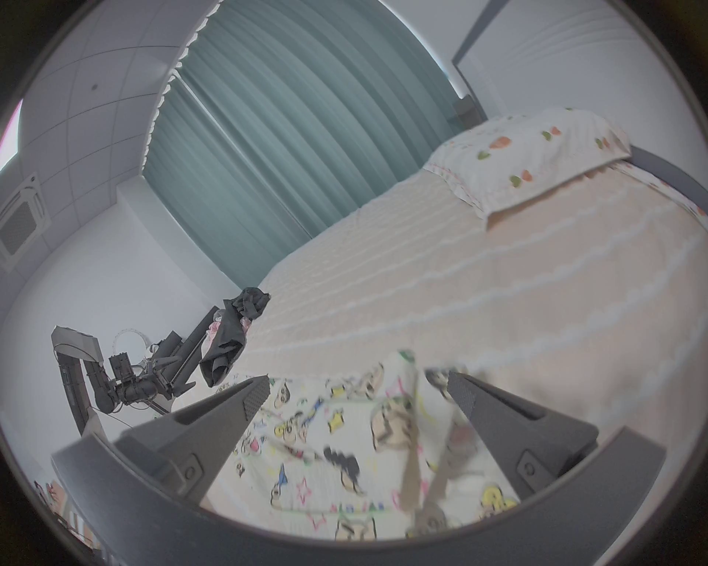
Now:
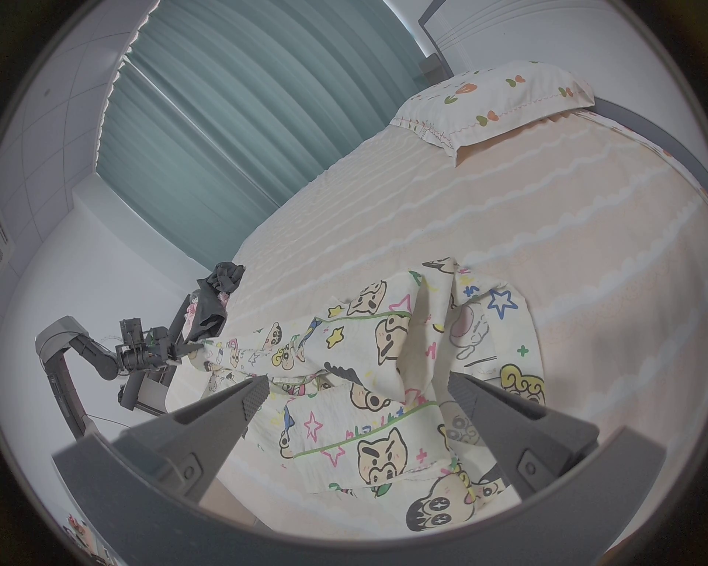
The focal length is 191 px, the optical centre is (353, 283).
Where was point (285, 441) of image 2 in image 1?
[277, 493]
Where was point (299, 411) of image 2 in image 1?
[293, 473]
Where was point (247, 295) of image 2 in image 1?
[268, 329]
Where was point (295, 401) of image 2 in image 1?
[291, 463]
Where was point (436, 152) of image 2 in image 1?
[466, 211]
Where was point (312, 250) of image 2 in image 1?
[333, 301]
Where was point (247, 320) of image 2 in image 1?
[263, 357]
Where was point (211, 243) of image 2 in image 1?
[243, 262]
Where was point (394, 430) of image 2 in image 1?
[371, 520]
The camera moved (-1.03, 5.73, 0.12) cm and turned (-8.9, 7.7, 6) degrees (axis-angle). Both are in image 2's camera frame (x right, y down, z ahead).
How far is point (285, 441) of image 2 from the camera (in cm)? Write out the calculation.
Match in image 1: (277, 493)
Lens distortion: too large to triangulate
Depth by eye ≈ 16.6 cm
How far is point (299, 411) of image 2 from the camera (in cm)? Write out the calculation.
Match in image 1: (293, 473)
Lens distortion: too large to triangulate
Depth by eye ≈ 16.7 cm
